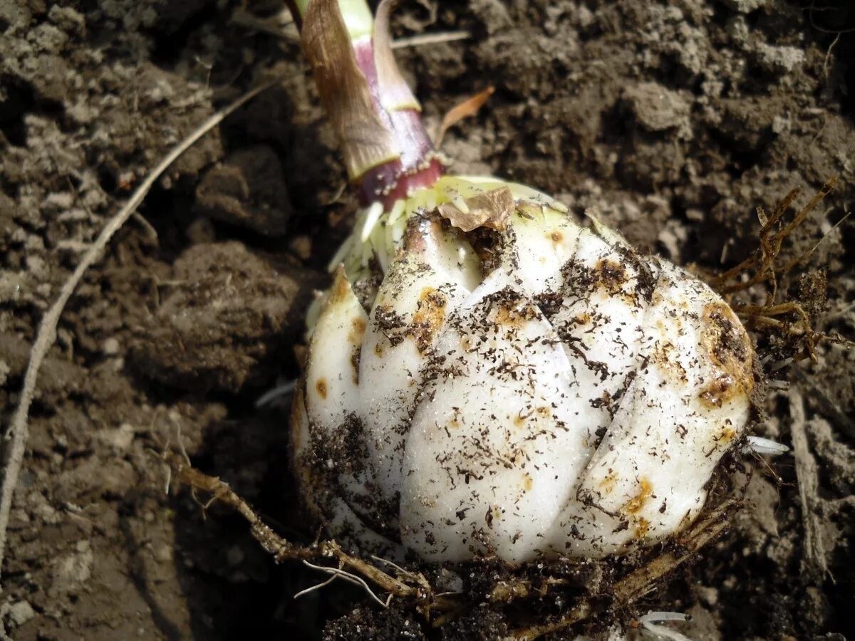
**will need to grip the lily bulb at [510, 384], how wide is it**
8.0 cm

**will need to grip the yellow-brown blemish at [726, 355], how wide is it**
0.8 cm

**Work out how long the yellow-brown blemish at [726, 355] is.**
1.8 cm

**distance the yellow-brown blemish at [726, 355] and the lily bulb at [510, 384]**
4.1 cm

